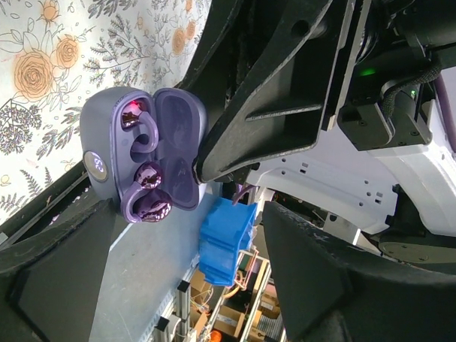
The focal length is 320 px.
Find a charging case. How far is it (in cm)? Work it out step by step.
Position in the image: (175, 108)
Edge pixels: (82, 145), (197, 149)
Size in the image = √((197 − 82)² + (149 − 145)²) = 115 px
Actual size ≈ 5.0 cm
Depth = focal length × actual size ÷ size in the image = 320 × 5.0 ÷ 115 = 13.9 cm
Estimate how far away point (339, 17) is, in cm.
14.7
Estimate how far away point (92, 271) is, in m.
0.116
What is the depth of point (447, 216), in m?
0.344
